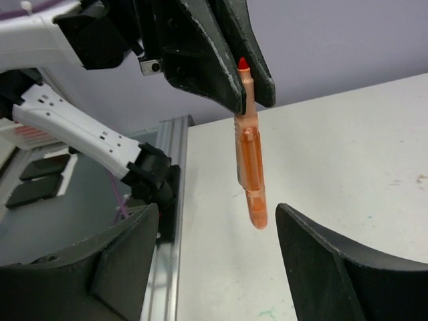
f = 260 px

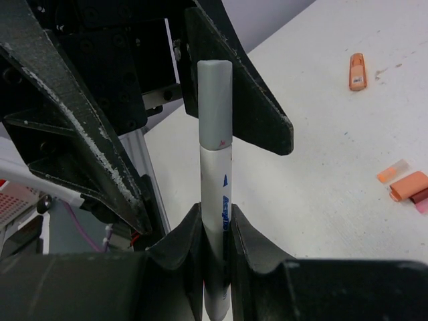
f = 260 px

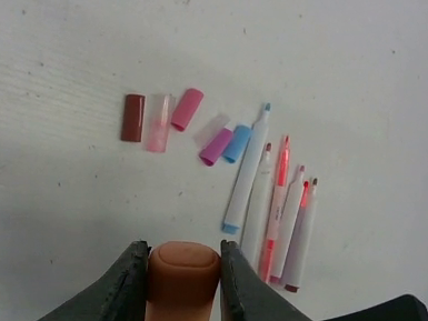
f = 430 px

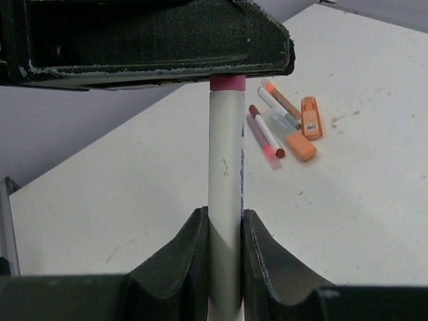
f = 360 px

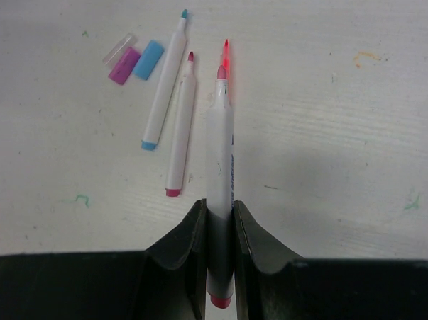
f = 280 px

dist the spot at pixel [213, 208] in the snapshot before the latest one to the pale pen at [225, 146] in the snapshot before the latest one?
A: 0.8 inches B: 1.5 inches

A

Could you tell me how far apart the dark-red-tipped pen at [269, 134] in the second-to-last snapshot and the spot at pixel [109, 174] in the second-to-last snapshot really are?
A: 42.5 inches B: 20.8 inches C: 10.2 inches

C

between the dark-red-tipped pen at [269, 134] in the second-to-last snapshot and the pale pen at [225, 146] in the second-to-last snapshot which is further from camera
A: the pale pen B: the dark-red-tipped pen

B

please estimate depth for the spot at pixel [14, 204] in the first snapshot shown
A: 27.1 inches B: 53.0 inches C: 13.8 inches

A

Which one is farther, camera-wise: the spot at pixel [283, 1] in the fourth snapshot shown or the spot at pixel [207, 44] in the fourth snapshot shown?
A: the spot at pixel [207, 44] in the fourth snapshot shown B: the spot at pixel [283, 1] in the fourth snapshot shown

B

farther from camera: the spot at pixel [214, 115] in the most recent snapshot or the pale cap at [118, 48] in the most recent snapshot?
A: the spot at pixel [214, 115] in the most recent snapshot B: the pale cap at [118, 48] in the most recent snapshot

B

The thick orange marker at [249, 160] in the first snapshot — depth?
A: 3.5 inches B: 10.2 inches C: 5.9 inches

C

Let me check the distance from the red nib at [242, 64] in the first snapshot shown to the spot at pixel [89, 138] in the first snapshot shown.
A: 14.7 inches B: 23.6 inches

A

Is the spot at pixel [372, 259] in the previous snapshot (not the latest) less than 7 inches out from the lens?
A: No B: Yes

A

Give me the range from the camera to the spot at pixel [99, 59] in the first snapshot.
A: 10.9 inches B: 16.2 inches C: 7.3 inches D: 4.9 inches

A

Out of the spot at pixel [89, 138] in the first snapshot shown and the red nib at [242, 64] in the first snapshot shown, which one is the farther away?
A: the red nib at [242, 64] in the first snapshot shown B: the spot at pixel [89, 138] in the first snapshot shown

B

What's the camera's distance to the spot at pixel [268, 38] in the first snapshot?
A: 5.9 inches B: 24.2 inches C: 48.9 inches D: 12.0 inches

B

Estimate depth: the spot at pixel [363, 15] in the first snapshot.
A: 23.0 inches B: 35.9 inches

A

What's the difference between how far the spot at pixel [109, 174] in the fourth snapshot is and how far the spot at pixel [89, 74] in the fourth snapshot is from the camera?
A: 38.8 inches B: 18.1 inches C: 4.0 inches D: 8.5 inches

B

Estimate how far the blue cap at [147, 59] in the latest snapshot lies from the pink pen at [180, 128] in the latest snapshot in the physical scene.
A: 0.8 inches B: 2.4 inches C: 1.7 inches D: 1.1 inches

B

